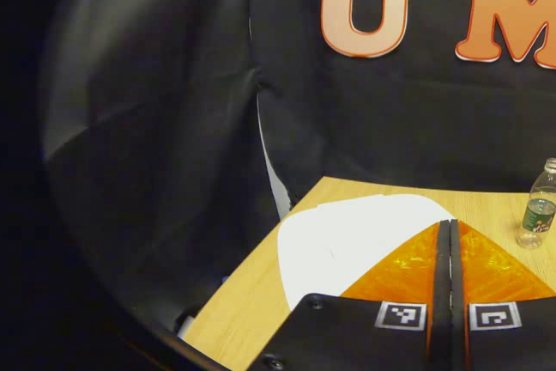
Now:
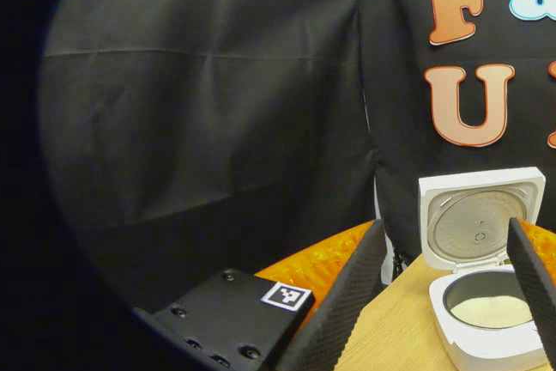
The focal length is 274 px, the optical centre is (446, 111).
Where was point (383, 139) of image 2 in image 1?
[268, 58]
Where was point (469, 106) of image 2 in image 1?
[364, 9]
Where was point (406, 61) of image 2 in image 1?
out of view
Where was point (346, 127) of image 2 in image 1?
[227, 44]
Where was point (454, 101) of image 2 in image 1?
[346, 5]
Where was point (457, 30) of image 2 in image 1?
out of view
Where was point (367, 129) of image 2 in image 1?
[253, 47]
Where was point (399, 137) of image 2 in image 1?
[285, 54]
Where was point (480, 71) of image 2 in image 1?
out of view
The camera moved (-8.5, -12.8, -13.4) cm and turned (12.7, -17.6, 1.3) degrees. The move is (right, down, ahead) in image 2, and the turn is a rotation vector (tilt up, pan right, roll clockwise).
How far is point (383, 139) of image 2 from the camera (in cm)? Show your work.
Same point in image 1: (268, 58)
Lens distortion: too large to triangulate
Estimated depth ≈ 106.5 cm
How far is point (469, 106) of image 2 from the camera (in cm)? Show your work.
Same point in image 1: (364, 9)
Lens distortion: too large to triangulate
Estimated depth ≈ 91.8 cm
